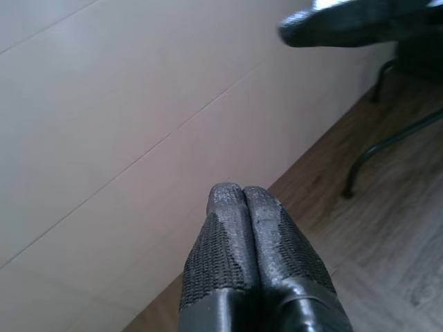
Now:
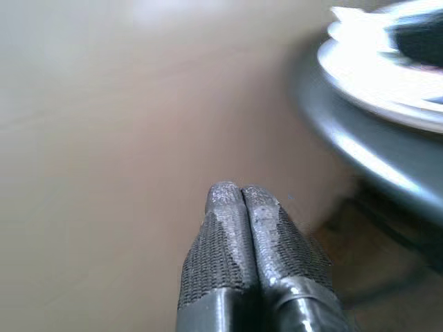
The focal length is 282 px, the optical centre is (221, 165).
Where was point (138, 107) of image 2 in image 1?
out of view
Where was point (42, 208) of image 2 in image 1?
[178, 36]
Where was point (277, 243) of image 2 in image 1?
on the gripper
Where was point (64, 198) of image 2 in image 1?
[191, 28]
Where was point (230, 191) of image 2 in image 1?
moved
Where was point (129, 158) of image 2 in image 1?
out of view
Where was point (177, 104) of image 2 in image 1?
out of view
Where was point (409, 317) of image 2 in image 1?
out of view
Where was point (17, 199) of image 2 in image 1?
[164, 25]
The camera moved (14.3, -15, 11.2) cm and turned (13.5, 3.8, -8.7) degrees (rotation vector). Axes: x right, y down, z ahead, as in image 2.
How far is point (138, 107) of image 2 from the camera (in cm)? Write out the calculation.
Match in image 1: out of view, so can't triangulate
Depth ≈ 35.2 cm
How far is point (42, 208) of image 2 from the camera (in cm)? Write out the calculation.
Match in image 1: (178, 36)
Lens distortion: small
Without the rotation = (178, 36) rotated by (-13.5, -3.8, 8.7) degrees = (177, 103)
Shift in x = 177 − 42 = 135 px
Pixels from centre = 177 − 221 = -44 px
Depth = (focal length × move right − pixels from centre × move ahead) / shift = (282 × 14.3 − (-44) × 11.2) / 135 = (4032.6 − (-492.8)) / 135 = 4525.4 / 135 = 33.5 cm
